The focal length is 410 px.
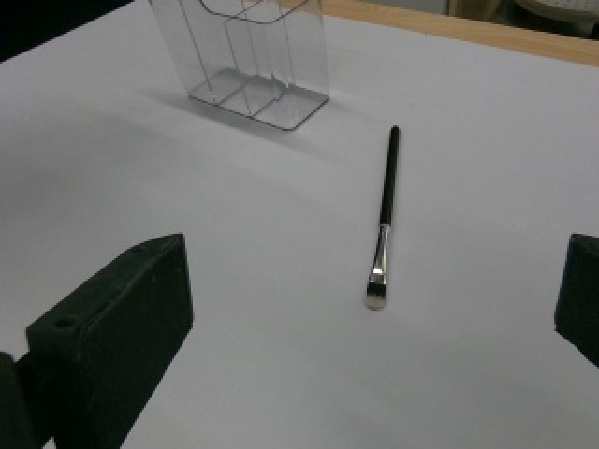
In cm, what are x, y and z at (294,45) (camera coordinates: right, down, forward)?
(-0.3, -12.6, 28.7)

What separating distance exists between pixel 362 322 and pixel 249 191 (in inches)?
4.98

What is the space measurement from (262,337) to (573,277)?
0.158 meters

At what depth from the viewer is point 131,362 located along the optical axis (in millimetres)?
71

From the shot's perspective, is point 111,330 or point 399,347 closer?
point 111,330

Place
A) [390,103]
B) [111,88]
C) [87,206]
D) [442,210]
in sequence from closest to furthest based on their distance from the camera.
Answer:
[442,210]
[87,206]
[390,103]
[111,88]

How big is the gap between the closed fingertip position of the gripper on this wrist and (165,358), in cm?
5.7

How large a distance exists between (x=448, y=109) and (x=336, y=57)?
136mm

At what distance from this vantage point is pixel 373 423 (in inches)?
6.91

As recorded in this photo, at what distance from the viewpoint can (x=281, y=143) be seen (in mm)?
318

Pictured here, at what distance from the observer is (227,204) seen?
0.924ft

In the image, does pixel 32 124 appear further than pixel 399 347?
Yes

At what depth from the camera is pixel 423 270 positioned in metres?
0.223

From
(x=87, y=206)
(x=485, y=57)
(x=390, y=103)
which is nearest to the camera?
(x=87, y=206)

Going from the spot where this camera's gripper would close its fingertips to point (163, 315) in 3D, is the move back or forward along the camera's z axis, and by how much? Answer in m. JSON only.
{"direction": "back", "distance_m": 0.031}

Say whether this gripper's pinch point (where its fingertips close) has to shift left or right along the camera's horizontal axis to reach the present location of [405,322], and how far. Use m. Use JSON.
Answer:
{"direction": "right", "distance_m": 0.035}

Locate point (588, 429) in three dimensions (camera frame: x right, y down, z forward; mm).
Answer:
(121, 86, 159)

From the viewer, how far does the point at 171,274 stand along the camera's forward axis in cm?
8.4

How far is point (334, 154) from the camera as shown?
0.300 m

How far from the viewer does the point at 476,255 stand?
22.3 cm

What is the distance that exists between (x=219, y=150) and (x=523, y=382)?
0.836 ft

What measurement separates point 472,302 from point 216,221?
165 mm

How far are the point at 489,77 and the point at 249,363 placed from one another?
304 millimetres

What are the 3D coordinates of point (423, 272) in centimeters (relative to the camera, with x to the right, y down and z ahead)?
(7.0, 2.7, 22.2)

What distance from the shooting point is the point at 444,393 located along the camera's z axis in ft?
0.585

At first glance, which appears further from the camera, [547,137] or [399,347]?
[547,137]

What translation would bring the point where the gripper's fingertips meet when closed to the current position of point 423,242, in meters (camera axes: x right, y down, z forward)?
(0.055, 0.004, 0.125)
